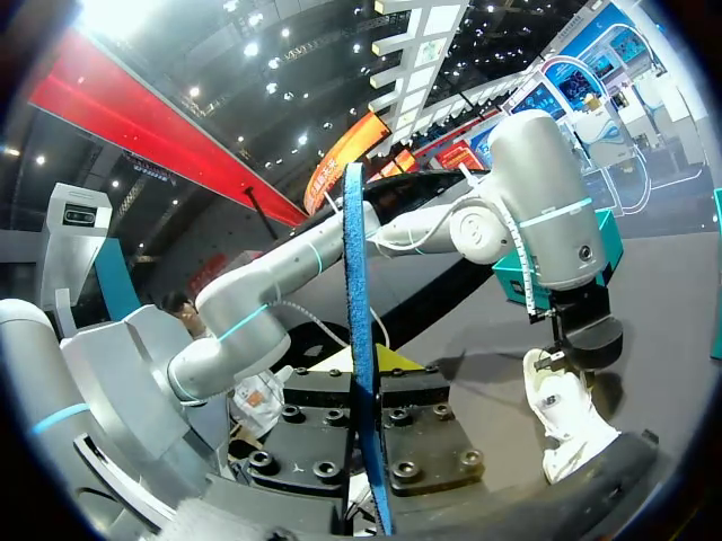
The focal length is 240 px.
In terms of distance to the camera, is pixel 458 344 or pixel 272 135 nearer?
pixel 458 344

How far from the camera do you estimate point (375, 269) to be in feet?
8.88

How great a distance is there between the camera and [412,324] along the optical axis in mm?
2758

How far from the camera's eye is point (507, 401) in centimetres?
38.0

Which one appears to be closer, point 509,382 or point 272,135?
point 509,382

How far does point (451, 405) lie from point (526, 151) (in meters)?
0.57

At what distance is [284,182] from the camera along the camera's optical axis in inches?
267.41

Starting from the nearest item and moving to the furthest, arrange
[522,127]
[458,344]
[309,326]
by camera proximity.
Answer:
1. [522,127]
2. [458,344]
3. [309,326]

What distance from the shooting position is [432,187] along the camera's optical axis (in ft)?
8.99

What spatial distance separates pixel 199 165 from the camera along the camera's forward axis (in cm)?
433.5

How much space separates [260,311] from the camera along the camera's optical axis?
395 millimetres

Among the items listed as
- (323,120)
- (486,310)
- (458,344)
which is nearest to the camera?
(458,344)

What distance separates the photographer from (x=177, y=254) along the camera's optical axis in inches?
223.90

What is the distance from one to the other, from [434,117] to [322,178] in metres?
4.29

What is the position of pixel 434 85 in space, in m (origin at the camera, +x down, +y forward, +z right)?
(-5.807, 6.183, 2.287)

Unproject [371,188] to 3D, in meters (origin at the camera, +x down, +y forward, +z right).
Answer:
(-0.824, 2.709, 0.065)

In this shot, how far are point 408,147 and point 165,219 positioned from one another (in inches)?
304.50

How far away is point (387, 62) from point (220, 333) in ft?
24.07

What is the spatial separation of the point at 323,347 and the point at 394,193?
2011 millimetres

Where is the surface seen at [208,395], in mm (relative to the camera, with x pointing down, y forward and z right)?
(275, 347, -319)

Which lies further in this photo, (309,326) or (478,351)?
(309,326)

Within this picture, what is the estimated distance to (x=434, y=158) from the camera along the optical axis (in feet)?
21.69

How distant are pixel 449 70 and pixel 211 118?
23.646ft
